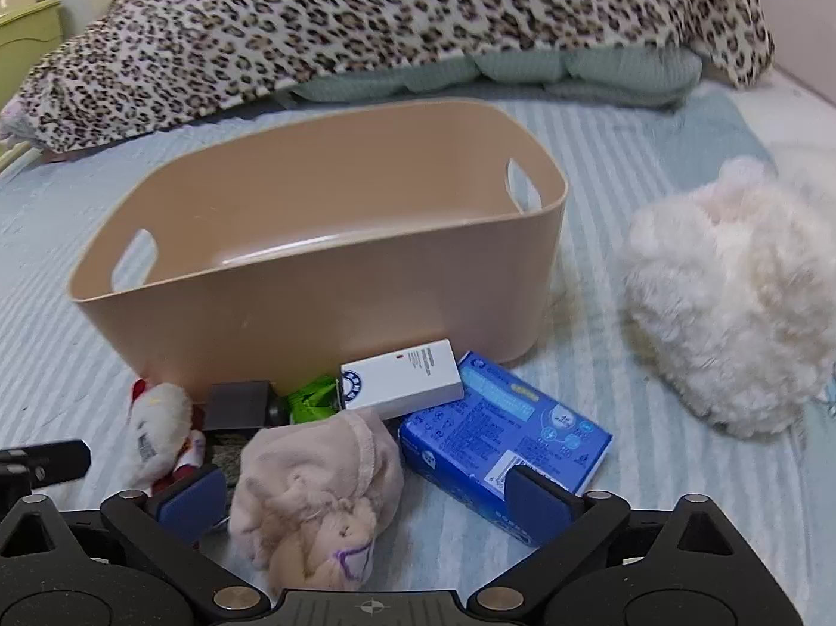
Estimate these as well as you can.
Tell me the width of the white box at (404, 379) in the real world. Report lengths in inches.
1.3
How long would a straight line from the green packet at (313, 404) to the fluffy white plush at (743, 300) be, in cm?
25.1
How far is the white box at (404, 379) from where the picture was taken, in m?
0.226
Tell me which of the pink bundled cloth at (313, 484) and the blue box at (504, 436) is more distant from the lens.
blue box
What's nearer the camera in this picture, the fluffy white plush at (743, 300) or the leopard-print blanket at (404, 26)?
fluffy white plush
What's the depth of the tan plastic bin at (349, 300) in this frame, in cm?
21.4
